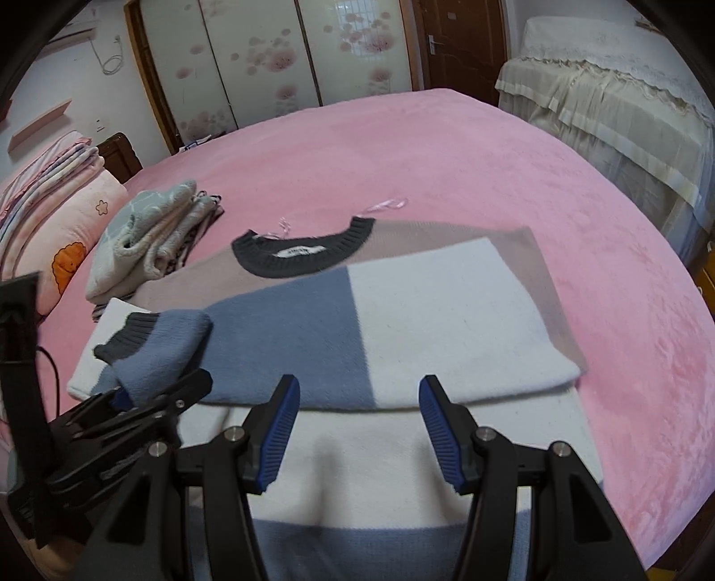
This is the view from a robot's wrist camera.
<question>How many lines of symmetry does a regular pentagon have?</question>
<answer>Five lines of symmetry.</answer>
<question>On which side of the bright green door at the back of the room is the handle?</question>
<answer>The door is brown; its handle is on the left.</answer>
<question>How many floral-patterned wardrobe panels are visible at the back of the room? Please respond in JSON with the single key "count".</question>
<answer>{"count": 3}</answer>
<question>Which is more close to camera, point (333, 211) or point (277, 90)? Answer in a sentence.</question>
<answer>Of point (277, 90) and point (333, 211), the one nearer the lens is point (333, 211).</answer>
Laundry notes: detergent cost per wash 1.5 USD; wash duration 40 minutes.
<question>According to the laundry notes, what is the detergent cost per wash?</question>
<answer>The detergent cost per wash is 1.5 USD.</answer>
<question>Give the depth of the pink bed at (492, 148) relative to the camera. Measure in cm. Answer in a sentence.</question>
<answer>Seen from the camera, the pink bed at (492, 148) lies at a depth of 42.7 centimetres.</answer>
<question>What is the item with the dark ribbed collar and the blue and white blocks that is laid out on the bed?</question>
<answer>It is a long-sleeved sweater.</answer>
